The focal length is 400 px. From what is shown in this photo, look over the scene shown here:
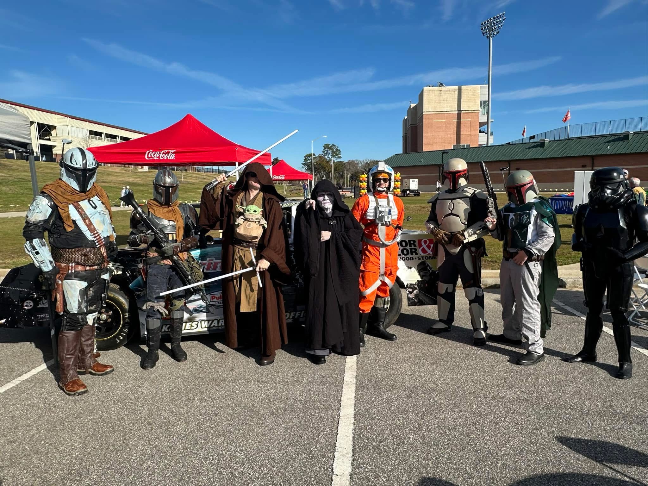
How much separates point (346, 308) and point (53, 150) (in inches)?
2872

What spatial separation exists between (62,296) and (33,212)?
744mm

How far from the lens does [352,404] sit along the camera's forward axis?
323 cm

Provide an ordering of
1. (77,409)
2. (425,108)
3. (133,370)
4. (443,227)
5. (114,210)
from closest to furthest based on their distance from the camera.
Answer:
(77,409) < (133,370) < (443,227) < (114,210) < (425,108)

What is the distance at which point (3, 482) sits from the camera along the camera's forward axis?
7.77 ft

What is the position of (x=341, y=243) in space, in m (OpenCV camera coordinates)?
(0.18, 0.01, 4.08)

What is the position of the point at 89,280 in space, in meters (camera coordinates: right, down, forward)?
(-2.08, 0.33, 3.55)

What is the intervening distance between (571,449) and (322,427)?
1656 millimetres

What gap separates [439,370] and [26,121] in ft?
18.6

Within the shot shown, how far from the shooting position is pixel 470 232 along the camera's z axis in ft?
14.5

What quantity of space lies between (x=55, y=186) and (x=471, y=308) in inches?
170

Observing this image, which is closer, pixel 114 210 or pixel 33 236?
pixel 33 236

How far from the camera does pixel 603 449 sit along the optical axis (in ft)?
8.57

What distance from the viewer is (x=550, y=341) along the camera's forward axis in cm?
455

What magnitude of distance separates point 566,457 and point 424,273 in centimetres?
269

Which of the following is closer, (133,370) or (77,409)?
(77,409)

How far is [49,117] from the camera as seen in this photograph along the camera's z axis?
58.0 metres

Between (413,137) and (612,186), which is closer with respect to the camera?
(612,186)

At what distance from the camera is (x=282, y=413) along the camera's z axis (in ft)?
10.2

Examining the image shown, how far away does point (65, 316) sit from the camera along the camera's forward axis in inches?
139

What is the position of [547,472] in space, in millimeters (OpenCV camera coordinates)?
(1347, 1385, 2410)

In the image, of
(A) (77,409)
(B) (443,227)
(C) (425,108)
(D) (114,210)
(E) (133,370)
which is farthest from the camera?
(C) (425,108)

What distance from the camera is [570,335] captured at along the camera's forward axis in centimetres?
475
